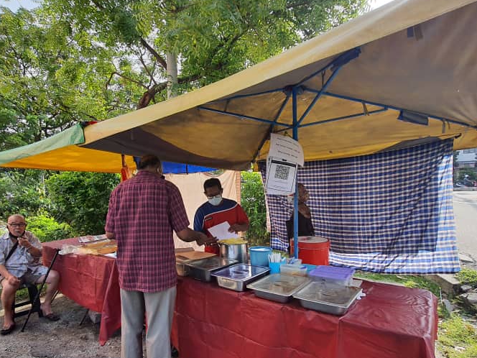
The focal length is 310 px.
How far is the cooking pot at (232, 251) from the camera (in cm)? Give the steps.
Edge pixels: (220, 251), (247, 251)
Real span ≈ 25.7 cm
Span in the image = 247 − 220 = 27 px
Depth = focal length × real span / span in the image = 310 × 25.7 / 27 = 295.1 cm
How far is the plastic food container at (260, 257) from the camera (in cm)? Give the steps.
Edge pixels: (248, 252), (271, 252)
Real span ≈ 20.4 cm
Span in the image = 271 − 248 = 23 px
Depth = focal length × real span / span in the image = 310 × 20.4 / 23 = 275.0 cm
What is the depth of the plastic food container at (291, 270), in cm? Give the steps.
Edge pixels: (279, 267), (306, 270)
Real span ≈ 21.8 cm
Span in the image = √((306 − 279)² + (270 − 267)²) = 27 px
Depth = focal length × real span / span in the image = 310 × 21.8 / 27 = 250.3 cm
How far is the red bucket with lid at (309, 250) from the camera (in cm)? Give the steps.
Edge pixels: (290, 250), (329, 250)
Real span ≈ 36.2 cm
Span in the image = 329 − 290 = 39 px
Depth = focal length × real span / span in the image = 310 × 36.2 / 39 = 287.7 cm
